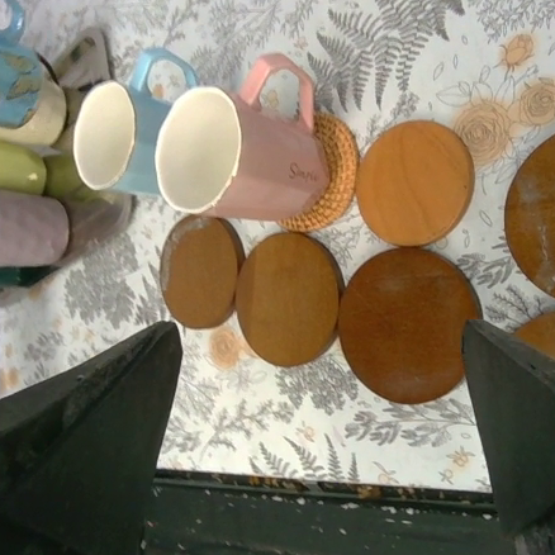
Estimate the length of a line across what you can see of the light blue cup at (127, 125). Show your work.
True span ≈ 11.2 cm
Edges: (106, 188), (155, 48)
Apparent span = √((155 - 106)² + (188 - 48)²) = 148 px
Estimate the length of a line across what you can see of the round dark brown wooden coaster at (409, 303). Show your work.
True span ≈ 10.8 cm
Edges: (385, 398), (426, 252)
Apparent span = √((426 - 385)² + (398 - 252)²) = 152 px
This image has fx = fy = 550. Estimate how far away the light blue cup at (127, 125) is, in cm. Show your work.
Depth = focal length × true span / apparent span = 550 × 11.2 / 148 = 41.6 cm
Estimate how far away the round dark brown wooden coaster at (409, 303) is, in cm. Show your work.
Depth = focal length × true span / apparent span = 550 × 10.8 / 152 = 39.1 cm
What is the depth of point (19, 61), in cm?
50.9
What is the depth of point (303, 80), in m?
0.370
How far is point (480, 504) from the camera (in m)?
0.360
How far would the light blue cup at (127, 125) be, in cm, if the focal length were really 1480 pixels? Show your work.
Depth = focal length × true span / apparent span = 1480 × 11.2 / 148 = 112.0 cm
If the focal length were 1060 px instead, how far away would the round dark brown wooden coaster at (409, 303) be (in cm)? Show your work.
Depth = focal length × true span / apparent span = 1060 × 10.8 / 152 = 75.3 cm
